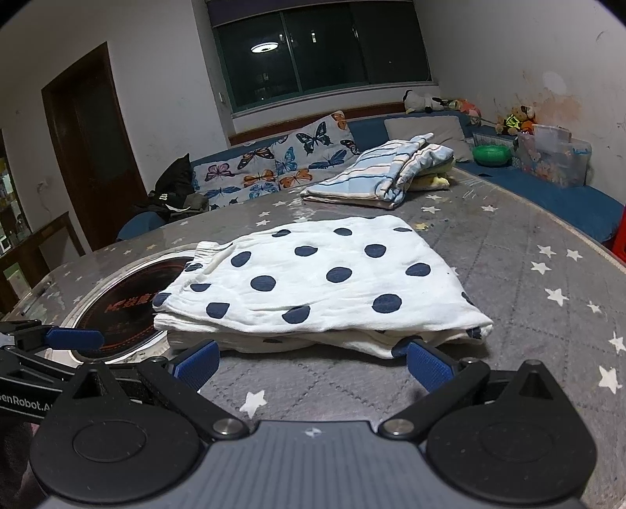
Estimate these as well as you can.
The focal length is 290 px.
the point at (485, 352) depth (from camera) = 17 centimetres
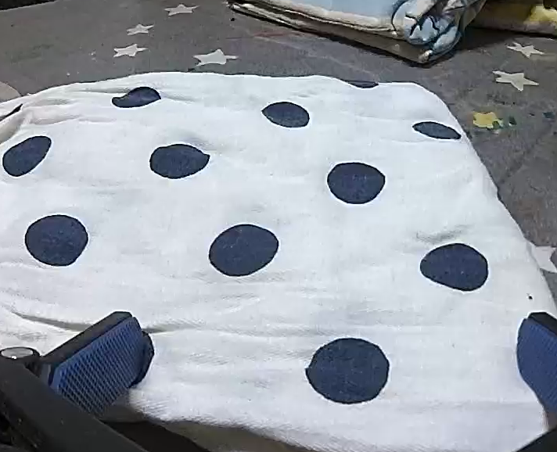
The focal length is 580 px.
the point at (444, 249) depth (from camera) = 17 centimetres
